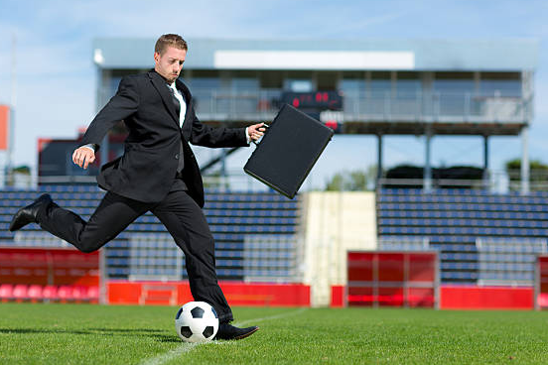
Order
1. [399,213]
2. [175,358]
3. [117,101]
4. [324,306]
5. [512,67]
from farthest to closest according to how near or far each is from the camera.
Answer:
1. [512,67]
2. [399,213]
3. [324,306]
4. [117,101]
5. [175,358]

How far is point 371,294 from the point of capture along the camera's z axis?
2312 centimetres

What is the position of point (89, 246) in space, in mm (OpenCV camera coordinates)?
(-1400, 487, 5688)

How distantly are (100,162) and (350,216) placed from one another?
15.0 metres

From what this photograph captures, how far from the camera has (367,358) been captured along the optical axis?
4962 millimetres

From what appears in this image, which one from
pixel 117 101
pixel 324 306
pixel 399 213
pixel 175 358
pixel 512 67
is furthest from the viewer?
pixel 512 67

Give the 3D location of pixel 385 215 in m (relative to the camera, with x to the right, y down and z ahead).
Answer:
(4.31, 1.28, 28.78)

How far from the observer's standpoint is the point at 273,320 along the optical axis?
35.6 ft

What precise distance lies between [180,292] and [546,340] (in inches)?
660

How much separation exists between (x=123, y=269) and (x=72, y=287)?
9.29 ft

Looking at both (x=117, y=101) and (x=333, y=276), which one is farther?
(x=333, y=276)

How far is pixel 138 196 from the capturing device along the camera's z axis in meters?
5.55

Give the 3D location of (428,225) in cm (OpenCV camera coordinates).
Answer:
(578, 162, 2788)

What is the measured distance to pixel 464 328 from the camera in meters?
9.07

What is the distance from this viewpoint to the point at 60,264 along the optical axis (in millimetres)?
23368

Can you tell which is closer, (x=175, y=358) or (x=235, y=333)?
(x=175, y=358)

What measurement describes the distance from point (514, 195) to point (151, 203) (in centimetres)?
2629

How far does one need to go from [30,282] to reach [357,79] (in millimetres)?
18028

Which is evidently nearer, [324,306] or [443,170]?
[324,306]

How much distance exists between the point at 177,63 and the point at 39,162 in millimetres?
38542

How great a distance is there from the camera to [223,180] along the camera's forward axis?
103 feet

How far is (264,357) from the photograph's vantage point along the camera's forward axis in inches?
191

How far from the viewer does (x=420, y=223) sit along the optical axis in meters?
27.9
